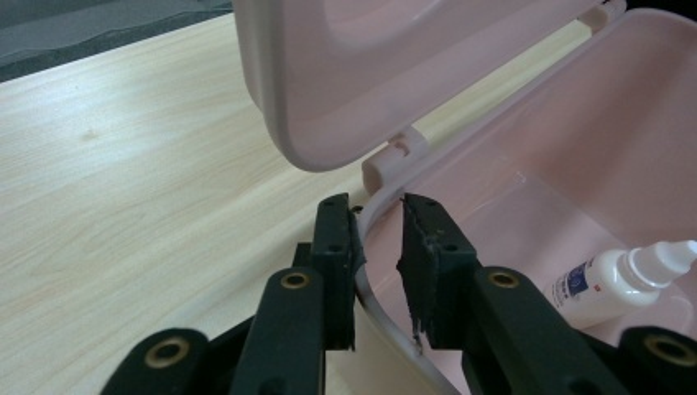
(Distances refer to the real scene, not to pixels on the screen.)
Prompt: Give me the direct distance from the spot at pixel (168, 297) to the spot at pixel (214, 188). Roughly is fine. Write numbers in words.
Response: seven centimetres

Prompt: What's the depth of the spot at pixel (51, 331) in this frame? Roughly is fine. Write numbers in words.
Response: eighteen centimetres

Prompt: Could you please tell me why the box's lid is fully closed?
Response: It's actually open.

Prompt: Judging from the image, how far is the spot at pixel (546, 232) from the hinge at (385, 167)? Roughly is fine. Write numbers in words.
Response: eighteen centimetres

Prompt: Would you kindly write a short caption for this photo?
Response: Robot gripper at an open box's edge

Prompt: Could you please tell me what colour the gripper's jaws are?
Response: The gripper's jaws are black.

Prompt: Which one's nearer, the hinge at (385, 167) or the spot at (576, 148)?
Response: the hinge

